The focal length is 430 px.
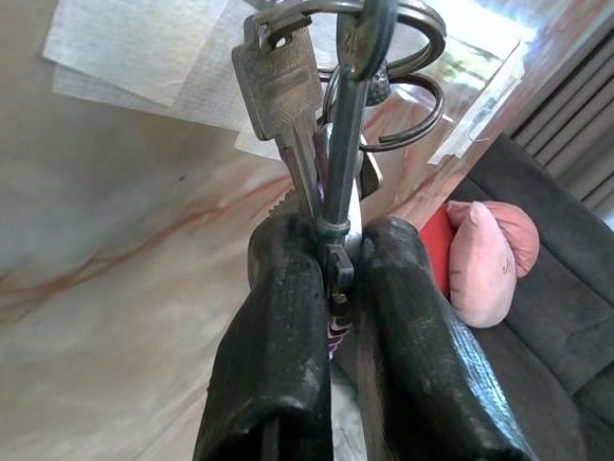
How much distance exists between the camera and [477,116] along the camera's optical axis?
1.157ft

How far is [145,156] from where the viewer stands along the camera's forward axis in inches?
4.45

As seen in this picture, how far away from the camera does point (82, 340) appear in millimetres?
151

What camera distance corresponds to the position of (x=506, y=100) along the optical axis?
38.8cm

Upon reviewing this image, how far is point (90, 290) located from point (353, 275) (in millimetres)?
93

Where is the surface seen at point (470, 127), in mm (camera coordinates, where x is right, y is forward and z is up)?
(137, 361, 86)

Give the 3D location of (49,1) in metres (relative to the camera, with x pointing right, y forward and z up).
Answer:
(-0.046, 0.075, 0.041)

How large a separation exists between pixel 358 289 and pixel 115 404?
0.589 ft

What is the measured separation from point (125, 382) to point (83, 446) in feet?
0.165

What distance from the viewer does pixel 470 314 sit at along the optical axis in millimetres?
1130

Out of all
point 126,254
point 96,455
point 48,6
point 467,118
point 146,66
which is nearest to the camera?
point 48,6

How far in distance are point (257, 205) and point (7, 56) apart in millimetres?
109

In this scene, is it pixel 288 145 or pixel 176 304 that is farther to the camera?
pixel 176 304

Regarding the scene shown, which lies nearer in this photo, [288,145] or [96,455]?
[288,145]

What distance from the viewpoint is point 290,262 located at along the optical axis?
3.00 inches

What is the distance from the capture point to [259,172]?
16.1 cm

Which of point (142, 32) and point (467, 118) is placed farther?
point (467, 118)

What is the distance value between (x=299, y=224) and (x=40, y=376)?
0.388 feet

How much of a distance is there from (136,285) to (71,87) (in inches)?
3.18

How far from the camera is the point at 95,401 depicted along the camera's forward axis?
0.192 metres

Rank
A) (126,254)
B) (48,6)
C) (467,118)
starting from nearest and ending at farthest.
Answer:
1. (48,6)
2. (126,254)
3. (467,118)

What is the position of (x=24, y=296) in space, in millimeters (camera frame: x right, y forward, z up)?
(-77, 116, -18)

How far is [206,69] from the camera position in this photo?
108 mm
